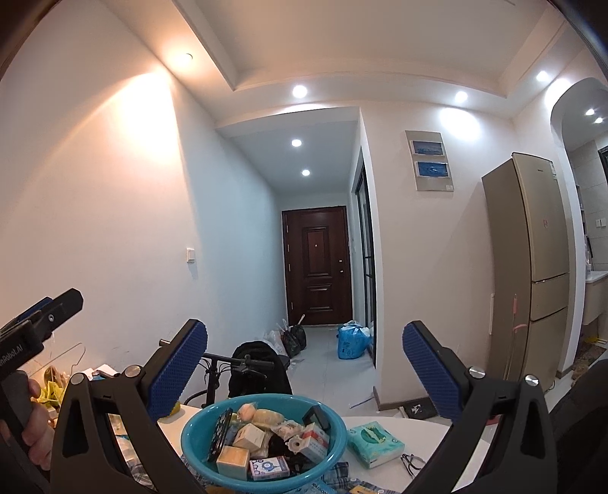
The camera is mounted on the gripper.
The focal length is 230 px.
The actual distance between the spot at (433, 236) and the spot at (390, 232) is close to 0.3 m.
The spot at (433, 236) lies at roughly 1.5 m from the camera.
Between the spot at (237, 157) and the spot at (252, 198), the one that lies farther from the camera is the spot at (252, 198).
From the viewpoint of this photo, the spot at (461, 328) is 1.4 m away.
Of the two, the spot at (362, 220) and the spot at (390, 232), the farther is the spot at (362, 220).
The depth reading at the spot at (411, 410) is 1.3 m.
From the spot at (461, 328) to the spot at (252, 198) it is 2.6 m.
